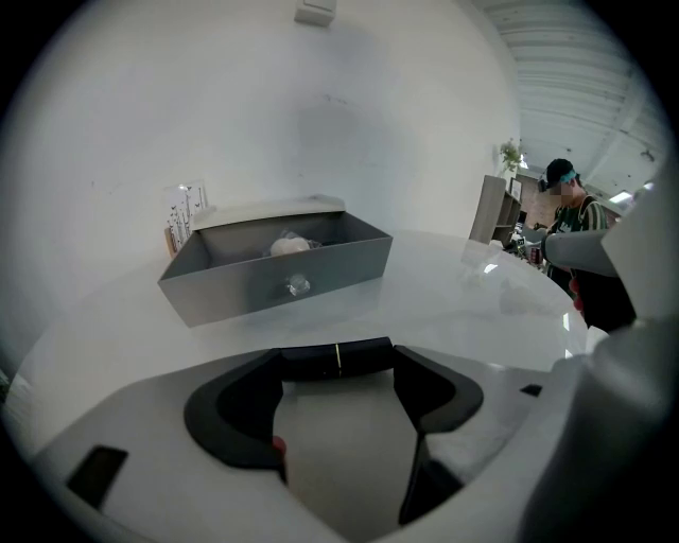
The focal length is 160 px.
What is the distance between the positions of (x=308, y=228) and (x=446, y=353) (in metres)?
0.251

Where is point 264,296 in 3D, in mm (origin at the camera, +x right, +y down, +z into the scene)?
(-70, 22, 144)

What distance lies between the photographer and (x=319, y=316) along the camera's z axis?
0.150m

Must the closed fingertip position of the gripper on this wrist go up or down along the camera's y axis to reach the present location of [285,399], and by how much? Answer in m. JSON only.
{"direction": "down", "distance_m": 0.028}

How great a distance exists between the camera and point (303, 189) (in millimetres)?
340

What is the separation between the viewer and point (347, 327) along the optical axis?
0.140 m

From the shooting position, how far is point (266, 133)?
24.7 cm

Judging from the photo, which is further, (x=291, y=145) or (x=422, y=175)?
(x=422, y=175)

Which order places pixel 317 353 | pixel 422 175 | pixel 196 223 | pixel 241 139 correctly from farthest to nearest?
pixel 422 175, pixel 241 139, pixel 196 223, pixel 317 353

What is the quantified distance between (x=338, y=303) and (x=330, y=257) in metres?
0.050

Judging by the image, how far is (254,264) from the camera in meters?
0.122

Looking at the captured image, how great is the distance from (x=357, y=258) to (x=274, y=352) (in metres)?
0.120

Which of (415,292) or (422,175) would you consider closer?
(415,292)

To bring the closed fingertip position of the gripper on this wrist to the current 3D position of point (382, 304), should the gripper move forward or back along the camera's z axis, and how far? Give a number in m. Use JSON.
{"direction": "forward", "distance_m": 0.056}

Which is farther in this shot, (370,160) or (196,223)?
(370,160)

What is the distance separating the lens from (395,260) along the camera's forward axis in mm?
263

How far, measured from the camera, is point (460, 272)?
0.237m

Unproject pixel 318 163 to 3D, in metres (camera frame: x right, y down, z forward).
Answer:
(-0.045, -0.250, 0.324)

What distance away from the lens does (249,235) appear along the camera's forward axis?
8.79 inches

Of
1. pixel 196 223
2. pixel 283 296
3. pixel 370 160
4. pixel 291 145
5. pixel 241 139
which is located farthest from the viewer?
pixel 370 160

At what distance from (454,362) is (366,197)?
41.9 centimetres

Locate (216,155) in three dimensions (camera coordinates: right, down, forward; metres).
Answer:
(-0.237, -0.231, 0.227)

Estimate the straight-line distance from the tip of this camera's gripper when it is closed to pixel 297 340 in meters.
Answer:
0.045

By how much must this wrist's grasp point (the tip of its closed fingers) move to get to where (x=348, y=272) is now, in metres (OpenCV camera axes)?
(0.003, -0.055, 0.068)

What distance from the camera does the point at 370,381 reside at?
98 mm

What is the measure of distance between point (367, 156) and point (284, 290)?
0.401m

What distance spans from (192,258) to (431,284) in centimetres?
31.0
